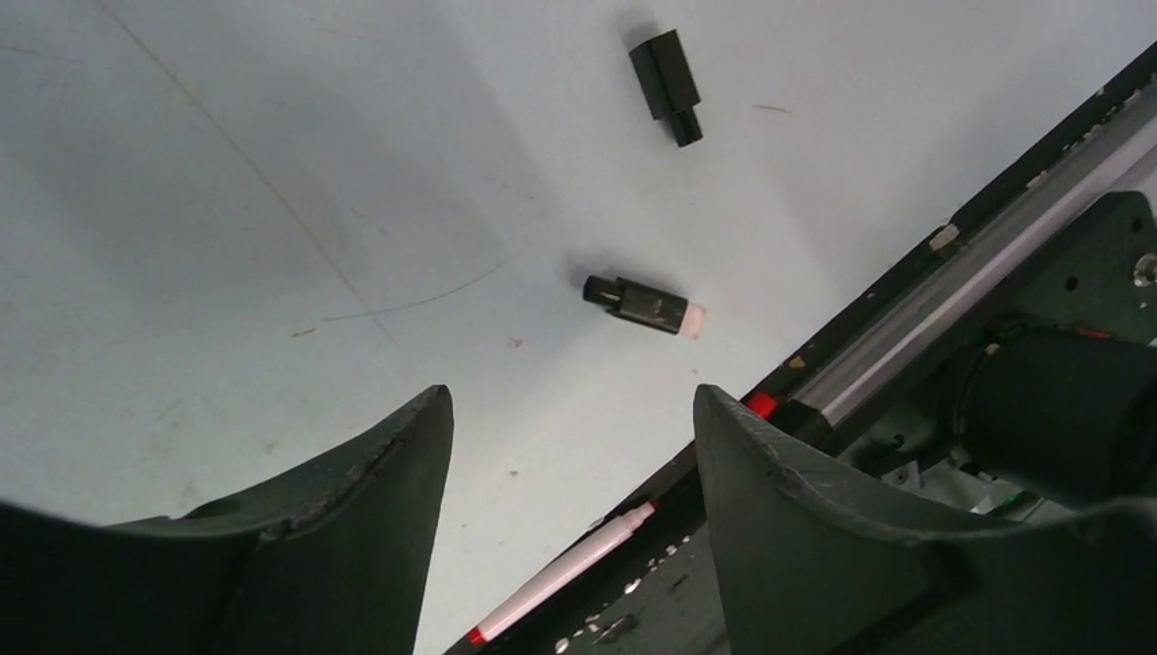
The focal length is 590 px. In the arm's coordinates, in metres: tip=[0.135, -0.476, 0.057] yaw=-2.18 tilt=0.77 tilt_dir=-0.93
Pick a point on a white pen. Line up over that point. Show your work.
White pen: pixel (576, 560)
Spot straight below the gripper: (533, 361)
Error right in the picture: about 0.017 m
Error up in the picture: about -0.079 m
Picture right, in the arm's axes = (cos(yaw), sin(yaw)) = (cos(-2.18), sin(-2.18)) = (-0.572, -0.820)
Picture up, in the arm's axes = (-sin(yaw), cos(yaw)) = (0.820, -0.572)
Move = error right * picture right + error up * picture up = 0.017 * (-0.572, -0.820) + (-0.079) * (0.820, -0.572) = (-0.075, 0.031) m
Target = tip + move = (0.135, -0.476) + (-0.075, 0.031) = (0.060, -0.445) m
Length of the move = sqrt((-0.075)^2 + 0.031^2) = 0.081 m
Lined up before the move (within 0.02 m)? 0.081 >= 0.02, so no
